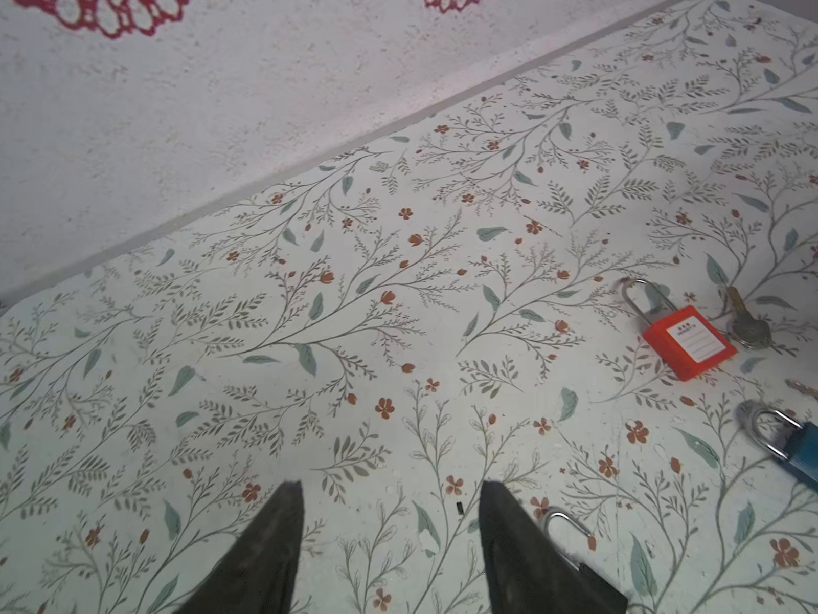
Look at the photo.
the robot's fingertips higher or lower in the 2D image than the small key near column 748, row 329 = lower
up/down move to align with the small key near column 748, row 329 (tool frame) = down by 0.055 meters
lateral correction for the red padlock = right
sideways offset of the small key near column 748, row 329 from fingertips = right by 0.297 meters
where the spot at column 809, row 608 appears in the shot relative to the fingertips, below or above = below
